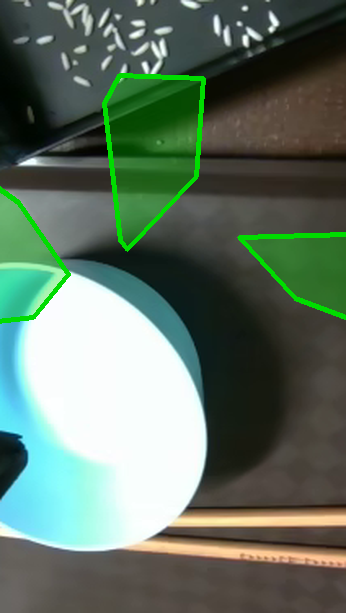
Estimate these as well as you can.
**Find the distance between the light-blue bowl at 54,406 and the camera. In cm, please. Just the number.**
24.7

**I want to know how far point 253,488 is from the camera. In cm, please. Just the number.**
23.9

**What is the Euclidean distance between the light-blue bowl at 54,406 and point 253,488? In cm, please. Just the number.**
9.8

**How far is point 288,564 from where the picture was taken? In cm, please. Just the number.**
25.1

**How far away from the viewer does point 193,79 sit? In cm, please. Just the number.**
18.5

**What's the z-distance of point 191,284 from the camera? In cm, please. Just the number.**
21.2

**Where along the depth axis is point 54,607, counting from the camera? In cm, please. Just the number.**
30.2

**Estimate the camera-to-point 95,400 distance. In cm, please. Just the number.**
24.1

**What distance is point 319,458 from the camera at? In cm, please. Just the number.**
22.6

